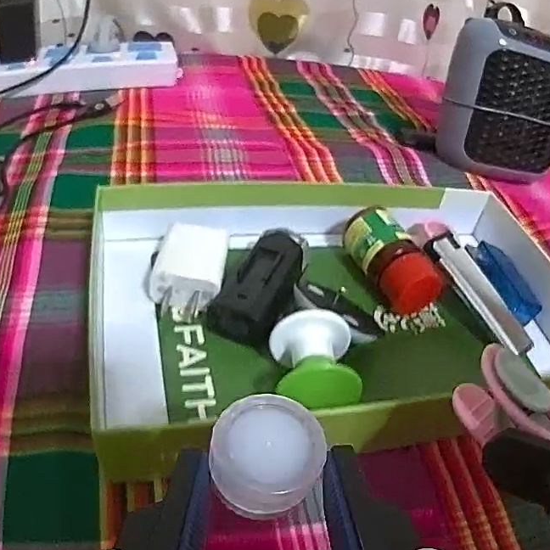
Which side of the white lid, right or left in the camera view, faces away from the grey fan heater?
A. left
B. right
A
A mislabeled point sits on the red-capped bottle at [390, 256] although it was supposed to mark the power strip. Is the mistake an offset to the right or left?
A. right
B. left
A
Of left or right, which half of the picture lacks the power strip?
A. left
B. right
B
To have a horizontal scan of the image reach the grey fan heater before the white lid, should it begin at the left or right edge?
A. right
B. left
A
A crop window starts centred on the image; to move it farther from the white plug, should it slide left or right?
A. right
B. left
A
Starting at the camera, which would the arm touch after the shorter straight move, the power strip or the red-capped bottle at [390, 256]?
A. the power strip
B. the red-capped bottle
B
